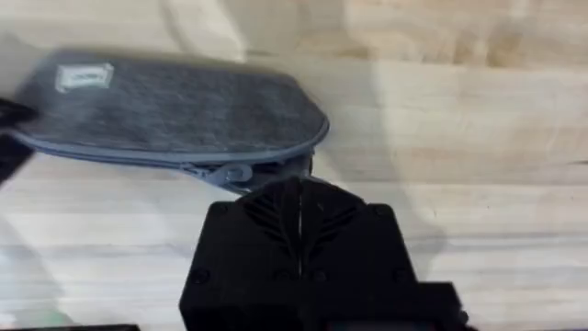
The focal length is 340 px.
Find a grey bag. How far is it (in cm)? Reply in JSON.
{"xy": [230, 125], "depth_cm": 24.6}
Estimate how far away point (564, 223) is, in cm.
44.4
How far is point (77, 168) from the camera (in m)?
0.332
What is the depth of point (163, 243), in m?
0.392
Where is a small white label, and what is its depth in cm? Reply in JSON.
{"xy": [88, 74], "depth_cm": 24.6}
